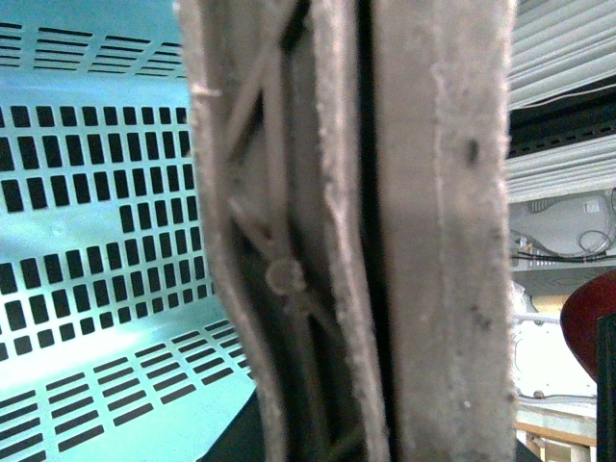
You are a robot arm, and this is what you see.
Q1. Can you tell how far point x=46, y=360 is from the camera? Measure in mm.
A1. Estimated at 263 millimeters.

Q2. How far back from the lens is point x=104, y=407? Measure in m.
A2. Looks like 0.244 meters.

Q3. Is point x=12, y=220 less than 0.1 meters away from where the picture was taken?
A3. no

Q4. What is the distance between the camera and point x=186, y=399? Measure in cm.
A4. Point x=186, y=399 sits about 25.0 centimeters away.

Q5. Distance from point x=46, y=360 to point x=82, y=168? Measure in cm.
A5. Just about 13.4 centimeters.

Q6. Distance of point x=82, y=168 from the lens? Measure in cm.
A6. 25.3 centimeters.

